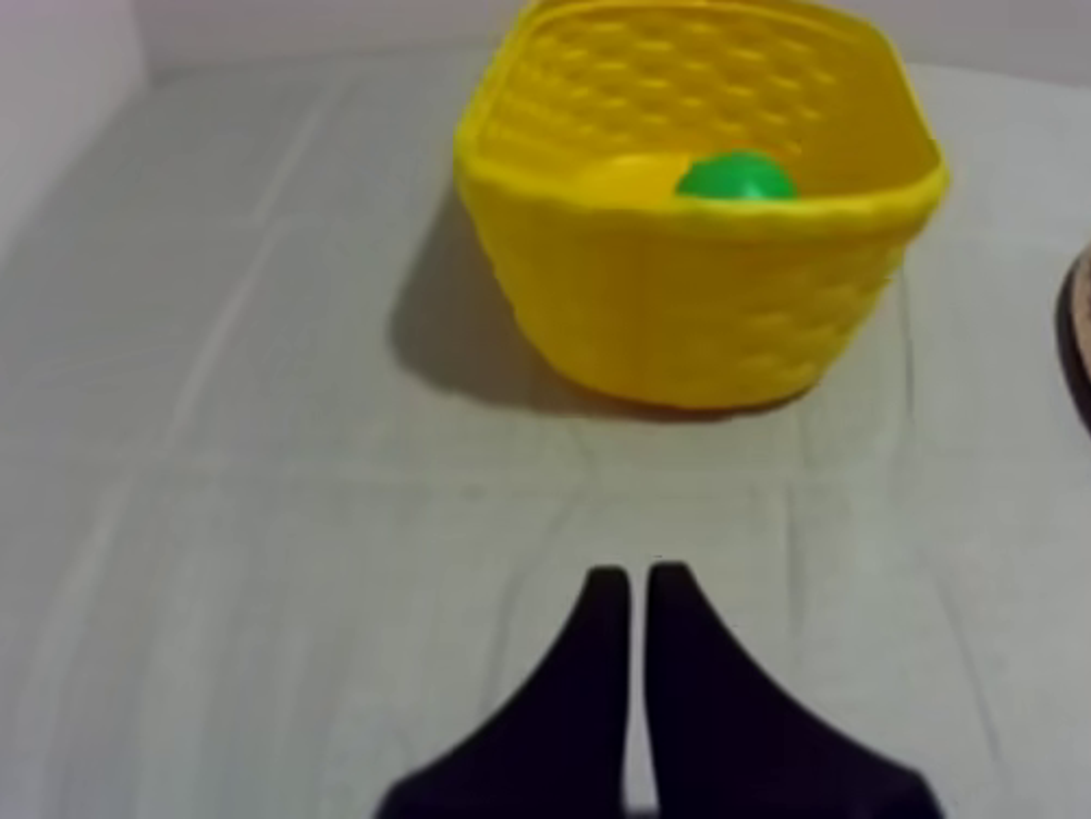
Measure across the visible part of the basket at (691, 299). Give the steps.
Actual span ~ 17.3 cm
Edge pixels: (467, 204), (935, 204)
Span in pixels = 935 - 467 = 468 px
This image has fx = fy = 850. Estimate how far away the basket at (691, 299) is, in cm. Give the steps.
Depth = focal length * actual span / span in pixels = 850 * 17.3 / 468 = 31.4 cm
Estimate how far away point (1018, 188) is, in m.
0.502
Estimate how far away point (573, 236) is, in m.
0.287
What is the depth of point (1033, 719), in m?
0.266
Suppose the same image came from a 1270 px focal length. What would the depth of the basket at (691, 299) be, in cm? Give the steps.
Depth = focal length * actual span / span in pixels = 1270 * 17.3 / 468 = 46.9 cm
